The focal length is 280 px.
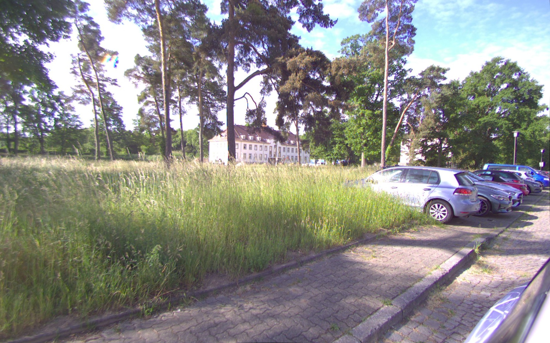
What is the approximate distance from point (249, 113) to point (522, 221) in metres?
11.5

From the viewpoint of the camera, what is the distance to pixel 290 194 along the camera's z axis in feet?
17.9

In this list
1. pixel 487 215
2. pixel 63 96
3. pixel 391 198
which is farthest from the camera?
pixel 63 96

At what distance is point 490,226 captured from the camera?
24.1ft

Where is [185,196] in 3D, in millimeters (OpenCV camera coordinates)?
(-1396, 441, 4628)

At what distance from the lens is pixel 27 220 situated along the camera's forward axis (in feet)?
10.4

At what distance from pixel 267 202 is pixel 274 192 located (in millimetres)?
226

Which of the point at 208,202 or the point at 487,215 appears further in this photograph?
the point at 487,215

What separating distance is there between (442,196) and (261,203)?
556 centimetres

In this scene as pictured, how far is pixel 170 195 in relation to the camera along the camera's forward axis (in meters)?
4.53

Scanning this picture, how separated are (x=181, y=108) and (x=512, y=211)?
49.8m

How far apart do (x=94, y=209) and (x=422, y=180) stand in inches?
310

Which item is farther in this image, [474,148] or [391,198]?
[474,148]

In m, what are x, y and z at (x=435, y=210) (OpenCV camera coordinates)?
(4.40, 1.09, 7.61)

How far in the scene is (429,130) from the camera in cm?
5185

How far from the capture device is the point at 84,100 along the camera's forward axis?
1866 inches

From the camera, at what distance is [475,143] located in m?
58.3

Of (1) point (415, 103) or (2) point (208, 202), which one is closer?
(2) point (208, 202)

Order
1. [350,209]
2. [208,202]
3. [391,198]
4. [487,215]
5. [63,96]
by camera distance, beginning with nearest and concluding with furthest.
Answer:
1. [208,202]
2. [350,209]
3. [391,198]
4. [487,215]
5. [63,96]

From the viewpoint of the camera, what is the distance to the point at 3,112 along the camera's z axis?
74.5 metres

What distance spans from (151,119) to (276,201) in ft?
180

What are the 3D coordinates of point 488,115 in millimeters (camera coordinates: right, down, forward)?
(49288, -11668, 64546)

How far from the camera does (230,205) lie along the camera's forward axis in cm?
438
